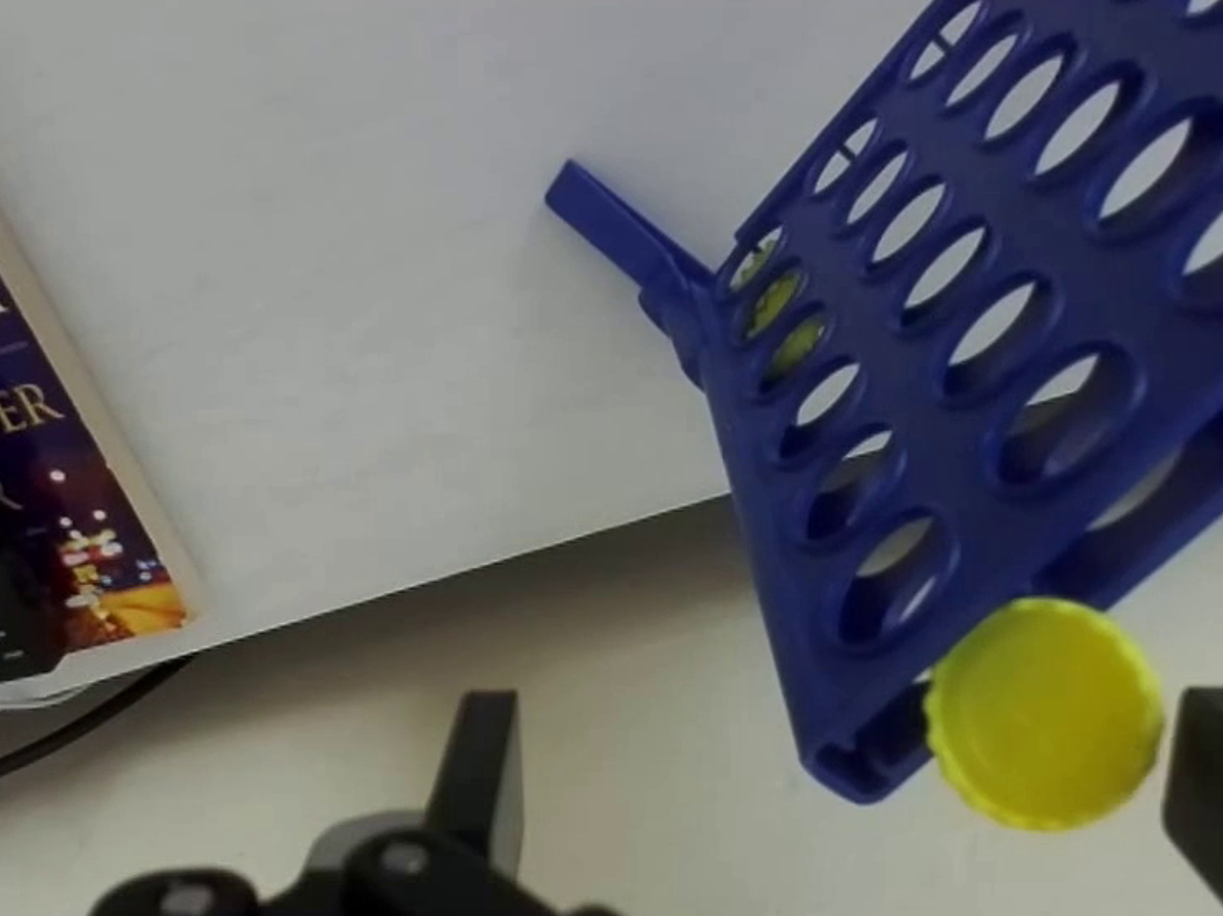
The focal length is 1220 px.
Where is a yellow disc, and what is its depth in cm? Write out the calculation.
Pixel: (1048, 688)
Edges: (966, 637), (1127, 798)
Size in pixels = sqrt((1127 - 966)^2 + (798 - 637)^2) = 228 px
True size: about 3.0 cm
Depth = focal length * true size / size in pixels = 1220 * 3.0 / 228 = 16.1 cm
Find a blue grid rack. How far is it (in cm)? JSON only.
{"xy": [1010, 376], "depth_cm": 19.1}
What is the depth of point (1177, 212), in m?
0.178
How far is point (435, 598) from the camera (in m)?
0.537
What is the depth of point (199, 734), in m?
0.497
